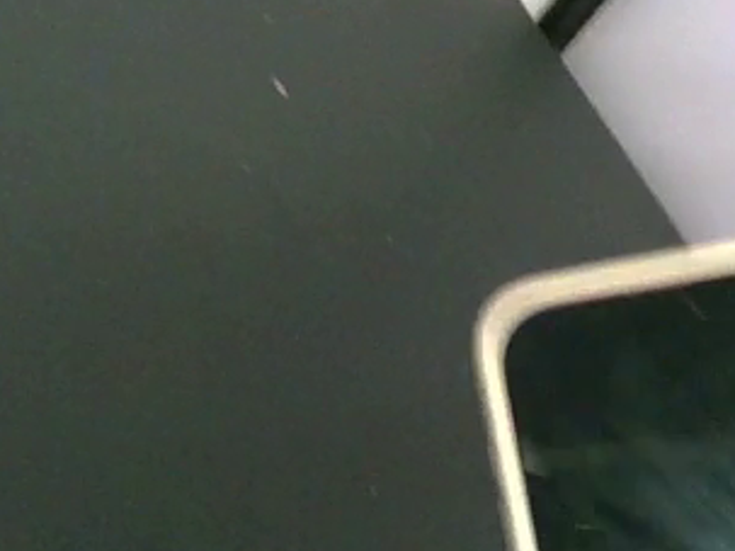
Range to the spot at (x=721, y=10)? Give it in centimeters. Format: JSON
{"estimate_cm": 74}
Depth ordering question: the spot at (x=178, y=127) in front of the spot at (x=539, y=117) relative to the camera? Format: JSON
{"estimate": true}
How much farther from the viewer is the spot at (x=318, y=362) than the spot at (x=665, y=413)? Give it in centimeters. Format: JSON
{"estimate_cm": 25}
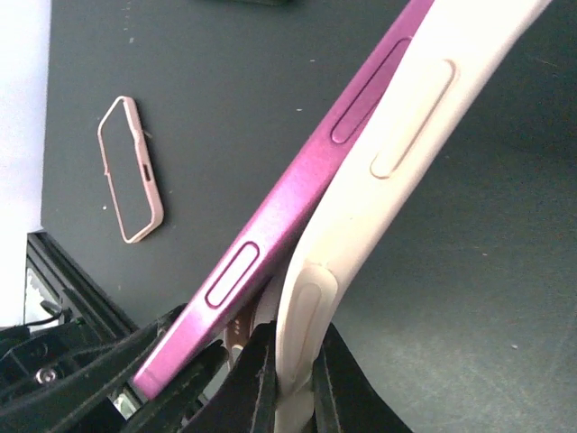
Range to the spot at (x=346, y=331)? Give it in centimeters. Format: JSON
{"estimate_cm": 22}
Depth ordering question: the spot at (x=20, y=230) in front of the spot at (x=206, y=235) relative to the camera? Format: JSON
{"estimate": false}
How much farther from the viewer is the spot at (x=526, y=219) than the spot at (x=450, y=24)? Give it in centimeters. Format: JSON
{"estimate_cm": 11}
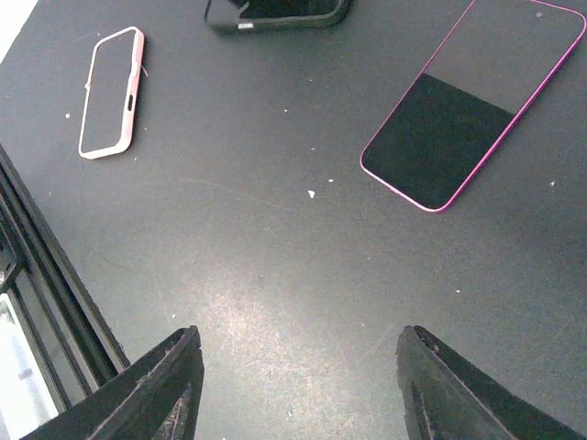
Range to the spot at (x=119, y=86)? Give it in centimeters. Format: JSON
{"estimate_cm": 40}
Depth ordering question: the spot at (x=173, y=214) in front of the spot at (x=209, y=353) relative to the camera? Format: JSON
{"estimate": false}
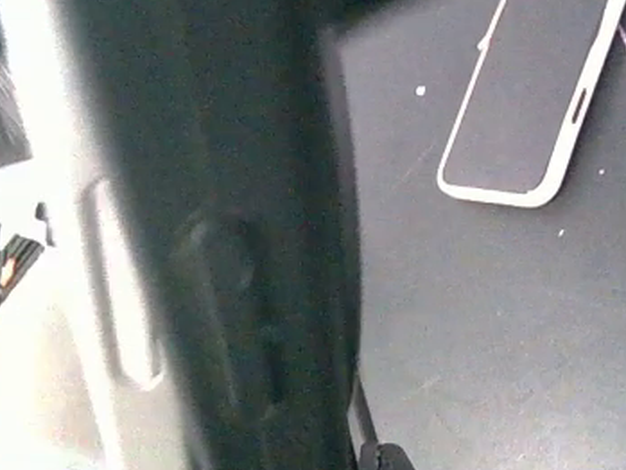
Range to the spot at (x=469, y=26)? Give it in centimeters. Format: JSON
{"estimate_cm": 45}
Depth ordering question: the spot at (x=436, y=142) in front of the spot at (x=463, y=390) relative to the camera? Format: JSON
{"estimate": false}
